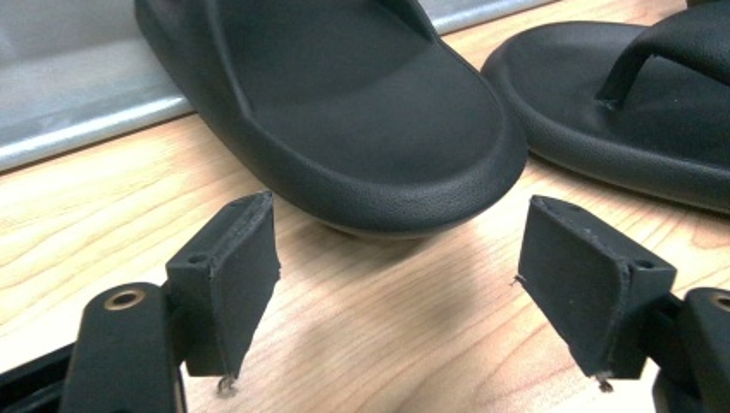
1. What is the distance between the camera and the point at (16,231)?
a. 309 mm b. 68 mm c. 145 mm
c.
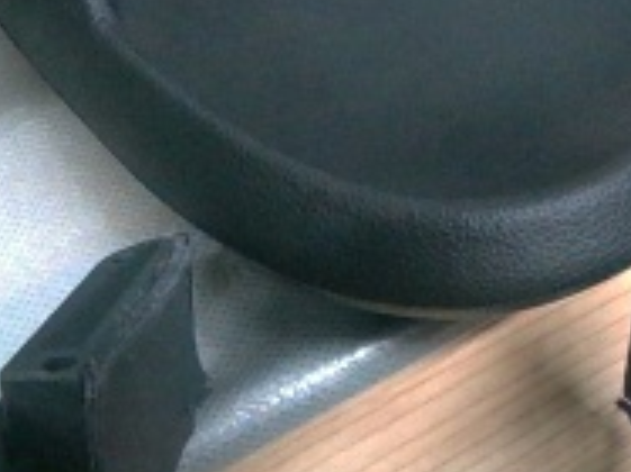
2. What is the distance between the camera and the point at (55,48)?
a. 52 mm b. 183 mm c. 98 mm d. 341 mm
c.
